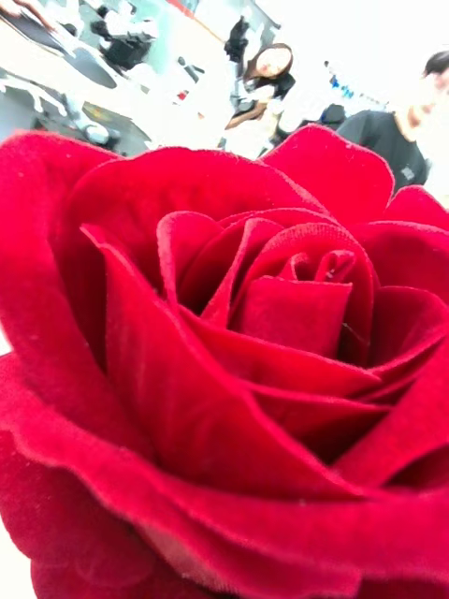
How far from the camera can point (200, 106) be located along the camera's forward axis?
214.5cm

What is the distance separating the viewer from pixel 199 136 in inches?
87.35

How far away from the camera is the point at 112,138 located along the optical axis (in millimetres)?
3662

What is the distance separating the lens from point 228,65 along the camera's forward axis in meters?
2.00

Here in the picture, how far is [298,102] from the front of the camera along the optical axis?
82.16 inches

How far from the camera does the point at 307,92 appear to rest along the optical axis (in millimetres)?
2066
